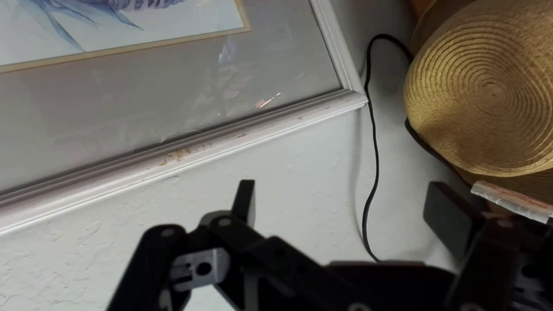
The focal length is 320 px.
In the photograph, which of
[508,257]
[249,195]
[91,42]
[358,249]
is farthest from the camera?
[358,249]

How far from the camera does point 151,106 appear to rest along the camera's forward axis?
0.983ft

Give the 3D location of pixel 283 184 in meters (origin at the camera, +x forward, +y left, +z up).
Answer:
(0.355, -0.006, -0.030)

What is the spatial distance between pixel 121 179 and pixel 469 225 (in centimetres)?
26.1

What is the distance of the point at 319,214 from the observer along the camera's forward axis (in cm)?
36.9

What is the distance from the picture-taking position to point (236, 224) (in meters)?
0.115

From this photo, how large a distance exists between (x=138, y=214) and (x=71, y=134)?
8.8 centimetres

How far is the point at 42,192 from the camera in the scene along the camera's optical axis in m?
0.251

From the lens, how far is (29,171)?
0.251m

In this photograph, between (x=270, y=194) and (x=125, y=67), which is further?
(x=270, y=194)

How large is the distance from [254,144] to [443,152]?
0.194m

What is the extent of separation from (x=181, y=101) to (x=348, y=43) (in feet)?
0.756

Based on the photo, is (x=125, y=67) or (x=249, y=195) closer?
(x=249, y=195)

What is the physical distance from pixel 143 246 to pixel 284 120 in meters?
0.263

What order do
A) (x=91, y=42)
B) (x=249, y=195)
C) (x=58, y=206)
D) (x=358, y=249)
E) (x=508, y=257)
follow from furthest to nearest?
(x=358, y=249) → (x=91, y=42) → (x=58, y=206) → (x=249, y=195) → (x=508, y=257)

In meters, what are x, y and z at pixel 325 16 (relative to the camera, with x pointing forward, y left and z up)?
(0.392, -0.058, 0.174)

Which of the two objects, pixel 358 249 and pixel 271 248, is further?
pixel 358 249

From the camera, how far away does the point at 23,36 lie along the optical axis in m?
0.263

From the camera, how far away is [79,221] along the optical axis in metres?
0.272

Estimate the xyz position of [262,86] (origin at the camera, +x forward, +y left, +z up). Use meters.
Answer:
(0.354, 0.017, 0.079)

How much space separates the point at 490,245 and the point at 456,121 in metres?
0.243

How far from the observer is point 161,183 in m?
0.304

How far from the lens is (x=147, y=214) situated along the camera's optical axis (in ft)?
0.969
